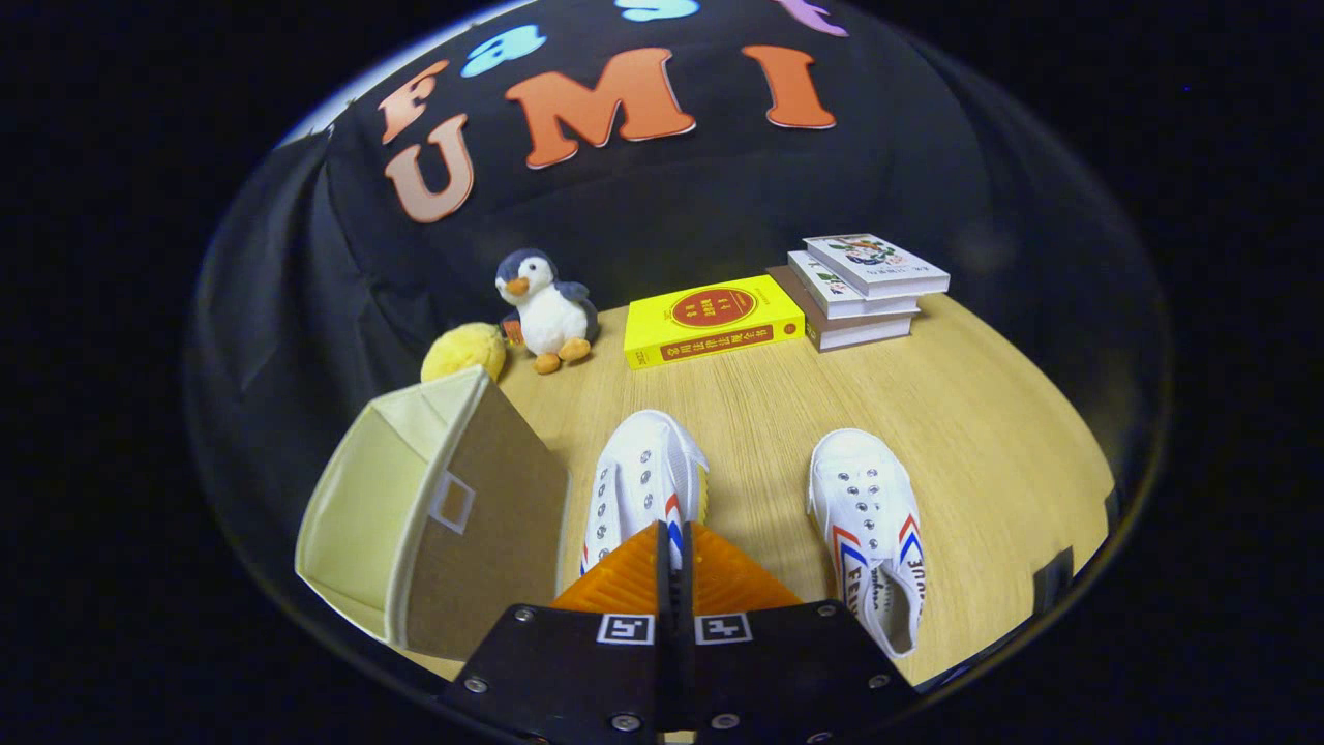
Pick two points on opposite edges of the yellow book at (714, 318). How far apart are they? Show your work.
Real size ≈ 27.3 cm
Edges: (625, 336), (795, 302)
Apparent size = sqrt((795 - 625)^2 + (336 - 302)^2) = 173 px
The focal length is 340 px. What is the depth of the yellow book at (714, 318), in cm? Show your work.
Distance = focal length * real size / apparent size = 340 * 27.3 / 173 = 53.7 cm
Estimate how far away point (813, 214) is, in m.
0.617
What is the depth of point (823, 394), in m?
0.372
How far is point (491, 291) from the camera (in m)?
0.787
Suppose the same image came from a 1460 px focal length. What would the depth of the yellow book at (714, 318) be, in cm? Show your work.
Distance = focal length * real size / apparent size = 1460 * 27.3 / 173 = 230.4 cm
